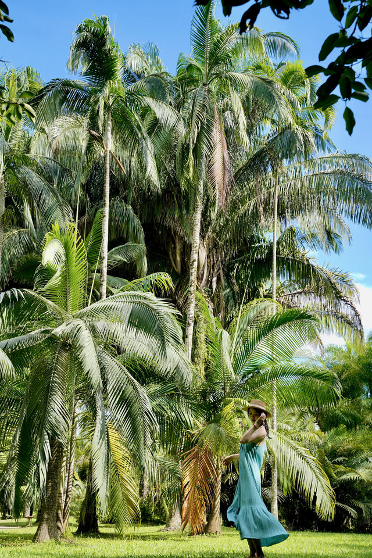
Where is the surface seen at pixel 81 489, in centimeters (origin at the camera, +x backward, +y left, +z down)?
(-2939, 532, 1071)

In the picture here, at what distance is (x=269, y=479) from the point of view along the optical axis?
67.0 ft

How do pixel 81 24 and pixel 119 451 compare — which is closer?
pixel 119 451

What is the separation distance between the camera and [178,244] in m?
19.9

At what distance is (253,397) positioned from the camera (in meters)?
13.0

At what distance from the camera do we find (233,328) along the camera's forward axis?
1409 cm

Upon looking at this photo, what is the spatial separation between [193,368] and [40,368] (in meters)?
3.53

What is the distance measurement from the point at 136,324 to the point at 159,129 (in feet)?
27.5

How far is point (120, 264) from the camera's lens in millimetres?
19578

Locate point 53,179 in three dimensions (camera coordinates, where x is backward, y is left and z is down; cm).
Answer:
(-1733, 397, -300)

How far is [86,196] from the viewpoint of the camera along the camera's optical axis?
20.2m

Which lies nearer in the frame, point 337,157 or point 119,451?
point 119,451

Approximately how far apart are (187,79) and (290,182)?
4901 mm

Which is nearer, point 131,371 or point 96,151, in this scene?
point 131,371

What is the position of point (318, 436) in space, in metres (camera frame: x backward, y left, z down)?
(-19.86, -4.55, 5.42)

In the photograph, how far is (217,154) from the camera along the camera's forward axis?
49.7 feet

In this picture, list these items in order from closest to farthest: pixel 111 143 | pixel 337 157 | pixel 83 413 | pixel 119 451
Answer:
pixel 119 451 < pixel 83 413 < pixel 111 143 < pixel 337 157

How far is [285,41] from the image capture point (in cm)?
1681

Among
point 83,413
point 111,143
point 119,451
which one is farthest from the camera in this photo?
point 111,143

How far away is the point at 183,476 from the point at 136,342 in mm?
3276

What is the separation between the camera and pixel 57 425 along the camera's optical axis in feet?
30.8

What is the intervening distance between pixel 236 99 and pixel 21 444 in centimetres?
1041

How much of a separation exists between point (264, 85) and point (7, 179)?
710 cm
